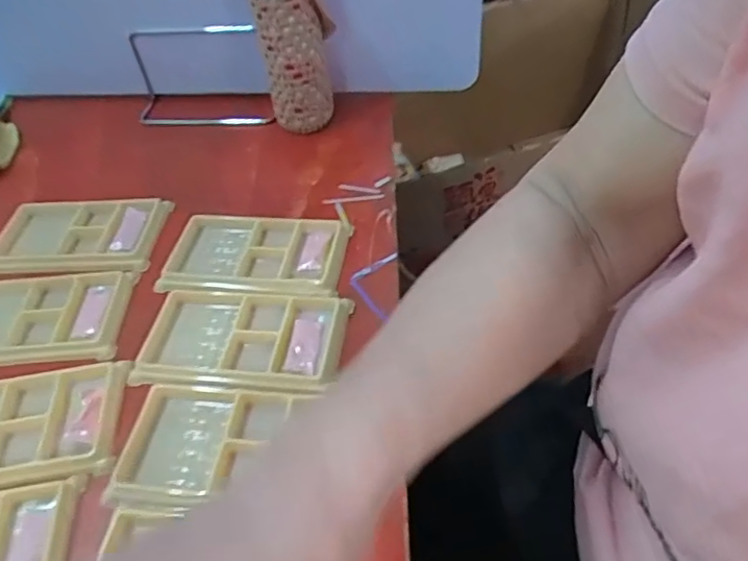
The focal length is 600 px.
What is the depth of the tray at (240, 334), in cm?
41.0
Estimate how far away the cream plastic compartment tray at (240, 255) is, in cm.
46.4
